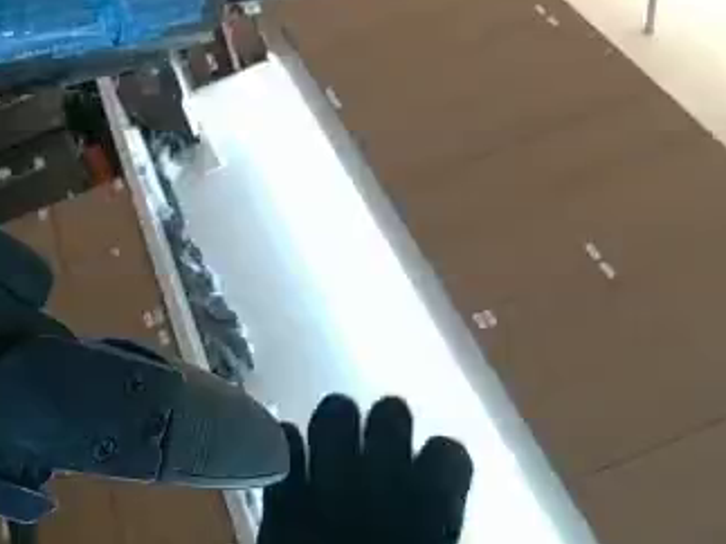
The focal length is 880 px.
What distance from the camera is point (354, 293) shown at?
2.919 m

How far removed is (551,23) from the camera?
3.027m

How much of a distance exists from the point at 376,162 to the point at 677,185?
0.845m

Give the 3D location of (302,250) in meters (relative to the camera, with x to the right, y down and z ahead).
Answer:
(-0.213, -0.075, 3.044)

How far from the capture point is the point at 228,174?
3.305 metres

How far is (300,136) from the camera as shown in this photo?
132.59 inches

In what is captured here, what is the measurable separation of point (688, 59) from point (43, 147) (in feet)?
7.675

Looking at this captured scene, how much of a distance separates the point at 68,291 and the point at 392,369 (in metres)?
1.035

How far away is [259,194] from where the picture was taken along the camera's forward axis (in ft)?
10.594

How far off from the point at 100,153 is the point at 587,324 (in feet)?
5.838

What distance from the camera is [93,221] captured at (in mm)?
2863

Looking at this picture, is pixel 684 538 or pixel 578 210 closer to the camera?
pixel 684 538

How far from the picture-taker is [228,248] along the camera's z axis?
10.165 feet

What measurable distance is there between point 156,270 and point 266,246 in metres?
0.506

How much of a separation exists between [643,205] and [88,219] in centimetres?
170.7

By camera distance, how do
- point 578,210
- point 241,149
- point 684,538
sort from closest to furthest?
point 684,538
point 578,210
point 241,149

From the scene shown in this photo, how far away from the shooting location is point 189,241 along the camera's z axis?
119.12 inches

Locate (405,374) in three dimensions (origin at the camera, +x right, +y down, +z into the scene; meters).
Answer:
(0.119, 0.303, 2.725)

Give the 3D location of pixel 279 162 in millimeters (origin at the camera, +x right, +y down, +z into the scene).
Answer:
(-316, -412, 3305)

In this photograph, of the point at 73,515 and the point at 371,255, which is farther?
the point at 371,255

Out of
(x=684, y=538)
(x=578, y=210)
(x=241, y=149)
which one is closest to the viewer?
(x=684, y=538)

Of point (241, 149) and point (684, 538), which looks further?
point (241, 149)

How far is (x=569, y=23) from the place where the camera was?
301.2cm
